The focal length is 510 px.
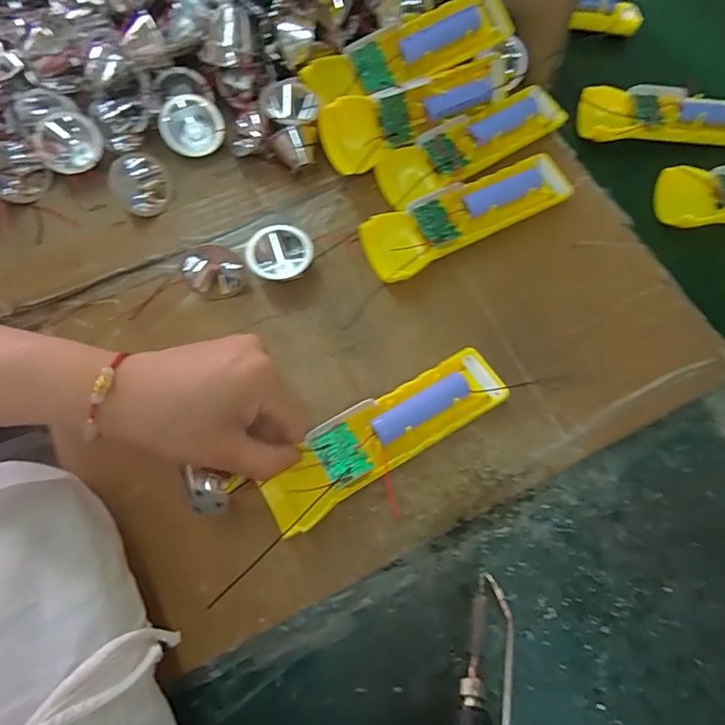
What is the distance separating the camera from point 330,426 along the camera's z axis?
0.31 meters

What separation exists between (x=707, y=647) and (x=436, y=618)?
0.496ft

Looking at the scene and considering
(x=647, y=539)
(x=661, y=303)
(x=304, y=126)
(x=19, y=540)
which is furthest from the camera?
(x=304, y=126)

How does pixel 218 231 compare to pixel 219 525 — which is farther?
pixel 218 231

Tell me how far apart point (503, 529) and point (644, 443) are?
10.8 cm

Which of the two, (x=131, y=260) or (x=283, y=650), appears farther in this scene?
(x=131, y=260)

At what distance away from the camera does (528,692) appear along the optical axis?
0.920ft

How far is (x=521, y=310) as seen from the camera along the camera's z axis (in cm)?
35.1

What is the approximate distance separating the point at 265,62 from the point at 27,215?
0.21 meters

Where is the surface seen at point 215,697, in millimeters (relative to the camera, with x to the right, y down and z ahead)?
(-81, 187, 298)

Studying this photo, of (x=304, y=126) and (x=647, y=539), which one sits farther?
(x=304, y=126)

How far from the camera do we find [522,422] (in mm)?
327

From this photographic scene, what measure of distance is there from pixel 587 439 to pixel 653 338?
88 millimetres

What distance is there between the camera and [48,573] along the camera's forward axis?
0.784 feet

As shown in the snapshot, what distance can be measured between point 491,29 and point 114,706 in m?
0.46

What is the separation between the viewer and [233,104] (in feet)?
1.32

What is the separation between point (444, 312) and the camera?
0.36m

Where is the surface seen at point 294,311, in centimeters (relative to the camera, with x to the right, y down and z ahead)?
(-4.8, -3.8, 37.4)

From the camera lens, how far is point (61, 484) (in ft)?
0.96

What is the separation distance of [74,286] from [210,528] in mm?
197

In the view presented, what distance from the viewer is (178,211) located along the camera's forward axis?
15.58 inches

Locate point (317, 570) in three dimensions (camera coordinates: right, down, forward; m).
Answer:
(-0.026, 0.125, 0.313)

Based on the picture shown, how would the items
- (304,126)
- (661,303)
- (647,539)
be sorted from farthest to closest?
(304,126) > (661,303) > (647,539)
